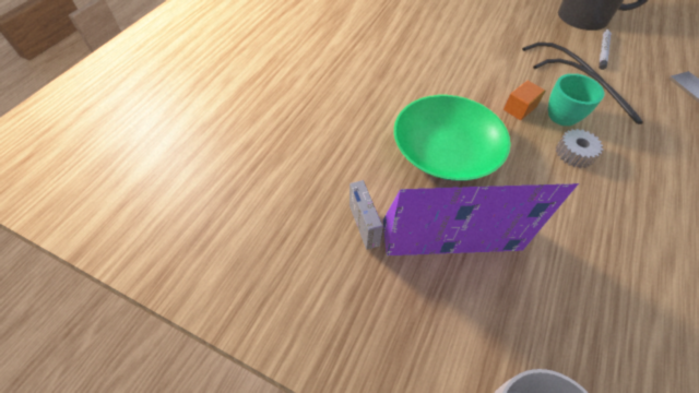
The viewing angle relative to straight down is 34°.
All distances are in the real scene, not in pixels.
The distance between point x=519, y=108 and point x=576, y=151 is 0.085 m.
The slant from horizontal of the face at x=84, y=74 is 0°.
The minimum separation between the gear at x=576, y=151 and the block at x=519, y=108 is 0.052 m.
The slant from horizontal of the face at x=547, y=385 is 86°.
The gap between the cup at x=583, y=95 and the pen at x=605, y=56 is 0.100 m.
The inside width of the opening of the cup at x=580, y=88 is 0.047 m.
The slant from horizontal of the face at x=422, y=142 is 3°.
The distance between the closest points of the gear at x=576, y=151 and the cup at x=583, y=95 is 0.016 m.
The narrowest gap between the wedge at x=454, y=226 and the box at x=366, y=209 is 0.006 m.
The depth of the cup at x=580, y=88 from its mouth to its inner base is 0.043 m.
